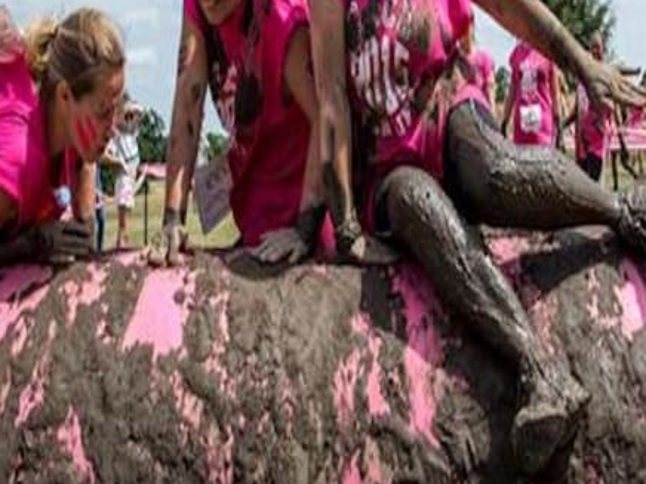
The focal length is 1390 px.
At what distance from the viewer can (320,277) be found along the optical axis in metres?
3.75

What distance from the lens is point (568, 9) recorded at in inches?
1634

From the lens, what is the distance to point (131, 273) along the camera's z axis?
3819mm

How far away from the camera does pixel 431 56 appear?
4013mm

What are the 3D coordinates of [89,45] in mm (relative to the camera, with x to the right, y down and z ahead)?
(-651, -553, 3921)

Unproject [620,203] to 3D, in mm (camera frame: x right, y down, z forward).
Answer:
(807, -104, 3717)

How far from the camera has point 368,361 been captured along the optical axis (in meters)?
3.53

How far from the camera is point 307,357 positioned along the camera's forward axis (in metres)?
3.54

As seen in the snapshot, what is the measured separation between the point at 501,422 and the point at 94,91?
4.87 feet

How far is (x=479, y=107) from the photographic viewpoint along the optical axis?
13.2 ft

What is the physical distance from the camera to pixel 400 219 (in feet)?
12.1

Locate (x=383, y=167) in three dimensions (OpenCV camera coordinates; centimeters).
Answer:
(18, -22, 407)

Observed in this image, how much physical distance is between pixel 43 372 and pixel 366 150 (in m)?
1.15

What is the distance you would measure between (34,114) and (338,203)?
925 mm

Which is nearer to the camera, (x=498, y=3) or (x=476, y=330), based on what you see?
(x=476, y=330)

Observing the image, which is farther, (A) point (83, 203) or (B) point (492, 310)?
(A) point (83, 203)

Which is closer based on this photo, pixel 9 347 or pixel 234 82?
pixel 9 347

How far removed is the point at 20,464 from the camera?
11.5 feet

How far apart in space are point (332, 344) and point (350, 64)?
2.94ft

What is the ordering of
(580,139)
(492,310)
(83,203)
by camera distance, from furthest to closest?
(580,139) > (83,203) > (492,310)

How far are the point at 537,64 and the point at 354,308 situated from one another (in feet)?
28.5

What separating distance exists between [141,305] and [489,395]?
37.0 inches

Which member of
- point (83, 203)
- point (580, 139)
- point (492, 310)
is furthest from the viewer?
point (580, 139)
